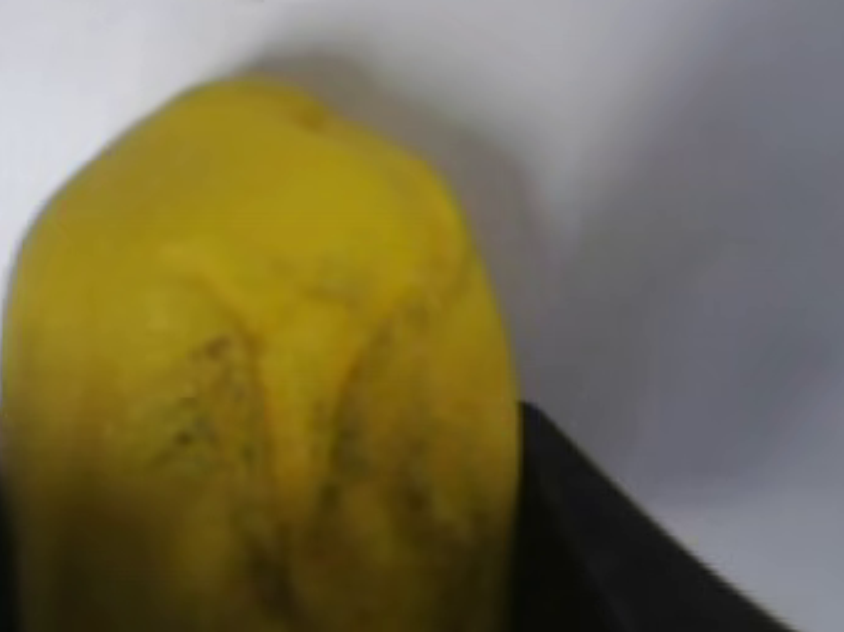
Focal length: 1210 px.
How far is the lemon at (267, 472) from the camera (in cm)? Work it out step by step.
Physical size: about 4.2 cm
Opposite edges: (1, 472), (517, 472)
Size in the image = 517 - 1 = 516 px
Distance = focal length * physical size / size in the image = 1210 * 4.2 / 516 = 9.8 cm
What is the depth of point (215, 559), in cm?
9.3
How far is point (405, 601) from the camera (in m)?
0.096
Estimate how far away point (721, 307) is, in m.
0.131
